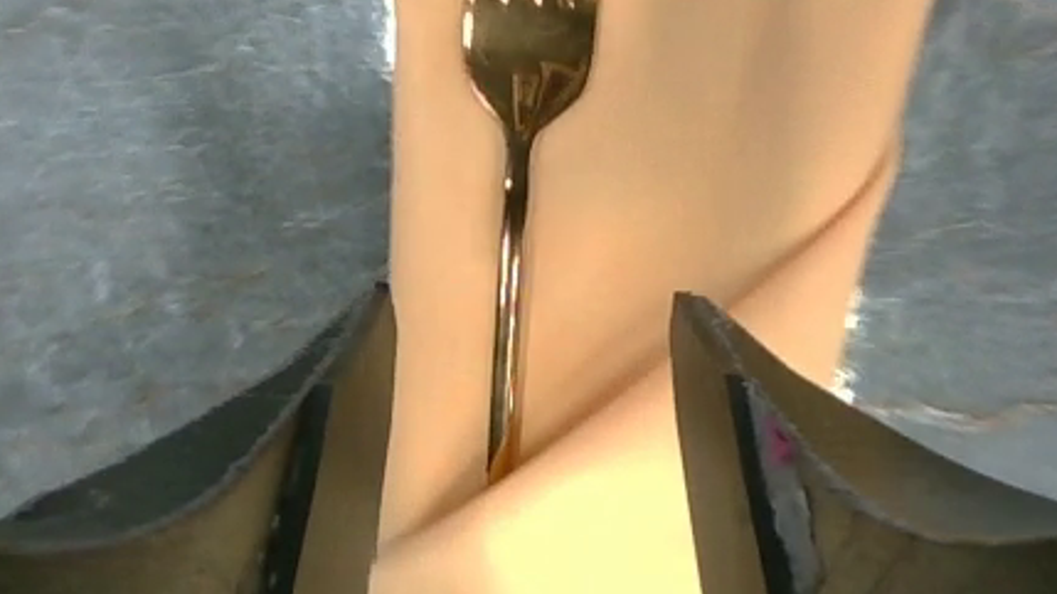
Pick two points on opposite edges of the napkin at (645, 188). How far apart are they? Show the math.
Real size ≈ 8.8 cm
Edge pixels: (395, 178), (885, 199)
Apparent size = √((885 - 395)² + (199 - 178)²) = 490 px
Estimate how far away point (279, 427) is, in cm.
9.3
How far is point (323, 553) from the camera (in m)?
0.097
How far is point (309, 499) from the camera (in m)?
0.091
